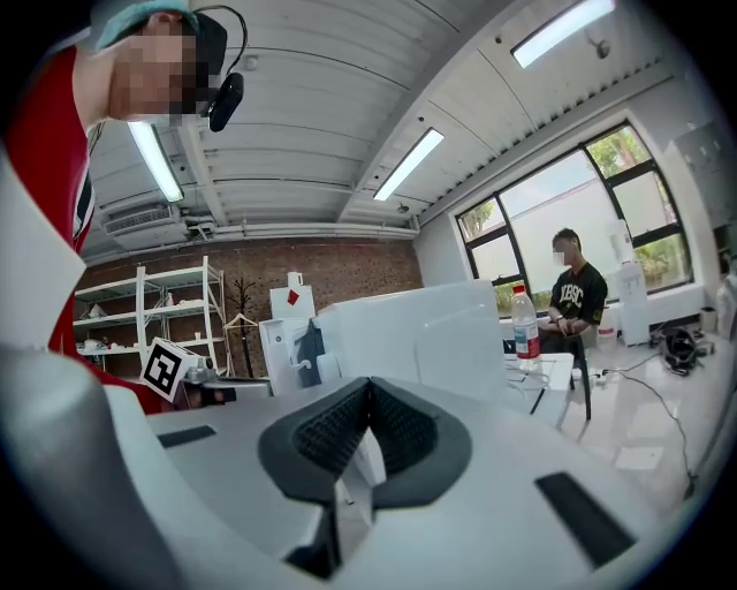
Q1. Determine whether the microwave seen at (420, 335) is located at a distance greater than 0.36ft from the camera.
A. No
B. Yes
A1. B

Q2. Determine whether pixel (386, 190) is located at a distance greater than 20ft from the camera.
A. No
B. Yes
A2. A

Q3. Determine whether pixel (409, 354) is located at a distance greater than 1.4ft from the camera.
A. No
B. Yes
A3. A

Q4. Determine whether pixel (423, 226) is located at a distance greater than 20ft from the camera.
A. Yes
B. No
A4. B

